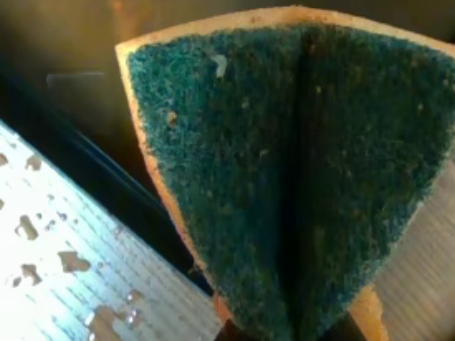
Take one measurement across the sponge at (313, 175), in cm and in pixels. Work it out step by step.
Actual span ≈ 4.1 cm
Opposite edges: (171, 214), (452, 138)
Span in the image = √((452 - 171)² + (214 - 138)²) = 291 px
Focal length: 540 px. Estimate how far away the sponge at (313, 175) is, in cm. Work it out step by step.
Depth = focal length · actual span / span in the image = 540 · 4.1 / 291 = 7.6 cm
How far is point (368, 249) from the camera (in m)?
0.075
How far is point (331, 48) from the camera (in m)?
0.081
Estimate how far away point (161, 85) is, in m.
0.073
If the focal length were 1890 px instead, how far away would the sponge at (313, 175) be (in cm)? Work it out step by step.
Depth = focal length · actual span / span in the image = 1890 · 4.1 / 291 = 26.6 cm
